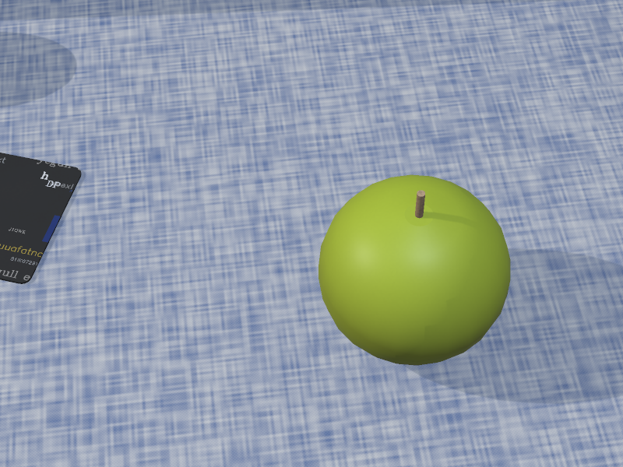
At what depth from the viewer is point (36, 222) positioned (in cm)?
44.2

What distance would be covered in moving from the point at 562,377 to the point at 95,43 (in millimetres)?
231

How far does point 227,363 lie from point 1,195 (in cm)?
11.1

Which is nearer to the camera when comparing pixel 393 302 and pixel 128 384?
pixel 393 302

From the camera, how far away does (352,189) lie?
0.452m

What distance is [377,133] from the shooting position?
0.469 m

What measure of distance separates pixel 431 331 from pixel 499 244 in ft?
0.116

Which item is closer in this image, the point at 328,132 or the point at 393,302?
the point at 393,302

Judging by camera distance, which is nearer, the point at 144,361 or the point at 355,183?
the point at 144,361

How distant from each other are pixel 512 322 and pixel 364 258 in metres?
0.072

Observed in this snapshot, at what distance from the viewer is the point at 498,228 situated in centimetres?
38.7

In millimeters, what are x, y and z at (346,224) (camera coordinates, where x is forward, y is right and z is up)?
(380, 11, 3)

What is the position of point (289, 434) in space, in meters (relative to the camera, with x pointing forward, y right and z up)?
(0.390, -0.007, -0.063)

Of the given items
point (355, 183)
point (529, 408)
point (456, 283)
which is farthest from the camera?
point (355, 183)

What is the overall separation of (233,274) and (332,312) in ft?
0.183

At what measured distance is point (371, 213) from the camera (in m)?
0.376

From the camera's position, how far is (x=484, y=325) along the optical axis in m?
0.380

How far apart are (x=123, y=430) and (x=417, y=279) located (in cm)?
10.6

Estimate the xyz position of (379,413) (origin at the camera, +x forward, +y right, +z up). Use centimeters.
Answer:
(39.5, 2.2, -5.7)

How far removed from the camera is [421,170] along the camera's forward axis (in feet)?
1.500

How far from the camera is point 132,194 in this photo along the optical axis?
45.1 centimetres

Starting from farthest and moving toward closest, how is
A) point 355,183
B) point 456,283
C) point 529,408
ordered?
point 355,183, point 529,408, point 456,283

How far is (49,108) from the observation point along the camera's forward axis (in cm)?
47.8
